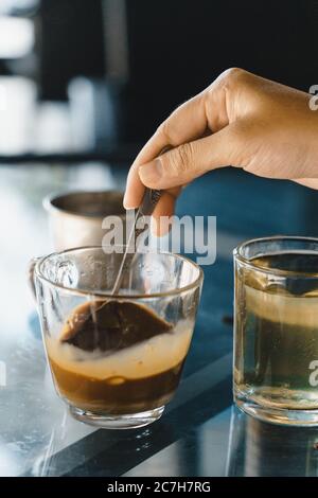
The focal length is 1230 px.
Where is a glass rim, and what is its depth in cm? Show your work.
Pixel: (117, 297)
Edges: (34, 271), (201, 282)
Size in the image = sqrt((201 - 34)^2 + (282 - 271)^2) = 167 px
Actual size ≈ 8.2 cm
Depth = focal length * actual size / size in the image = 1230 * 8.2 / 167 = 60.4 cm
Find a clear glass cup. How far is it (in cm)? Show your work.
Pixel: (117, 332)
Edges: (112, 251), (121, 427)
Size in the image = sqrt((121 - 112)^2 + (427 - 251)^2) = 176 px
Actual size ≈ 8.4 cm
Depth = focal length * actual size / size in the image = 1230 * 8.4 / 176 = 58.7 cm
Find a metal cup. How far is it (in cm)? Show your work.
Pixel: (82, 216)
Edges: (50, 228), (122, 201)
Size in the image = sqrt((122 - 50)^2 + (228 - 201)^2) = 77 px
Actual size ≈ 4.8 cm
Depth = focal length * actual size / size in the image = 1230 * 4.8 / 77 = 76.7 cm
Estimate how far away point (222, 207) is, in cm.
100.1
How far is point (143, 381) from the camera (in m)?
0.589
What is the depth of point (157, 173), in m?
0.660
